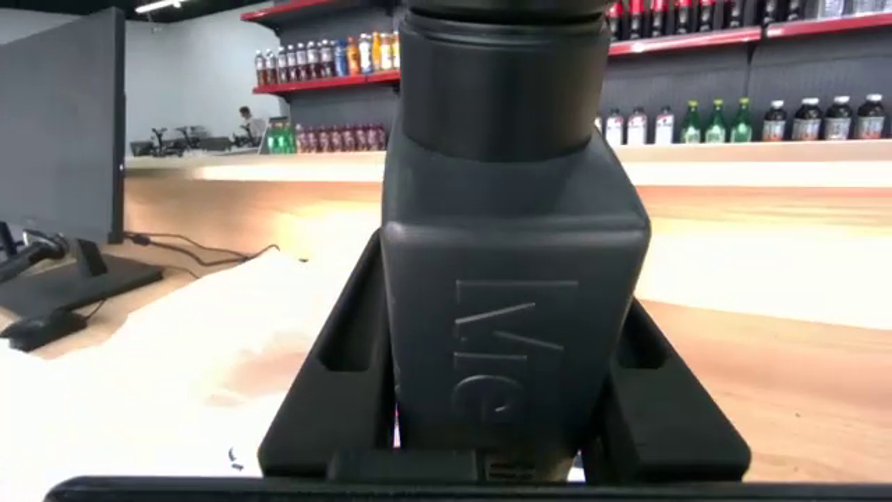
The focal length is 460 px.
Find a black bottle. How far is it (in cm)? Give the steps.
Pixel: (516, 229)
Opposite edges: (382, 239), (647, 241)
Apparent size = √((647 - 382)² + (241 - 239)²) = 265 px
True size ≈ 3.5 cm
Distance from the camera = focal length × true size / apparent size = 460 × 3.5 / 265 = 6.1 cm
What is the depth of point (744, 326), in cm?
47.4
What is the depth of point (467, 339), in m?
0.07
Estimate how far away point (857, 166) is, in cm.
33.7
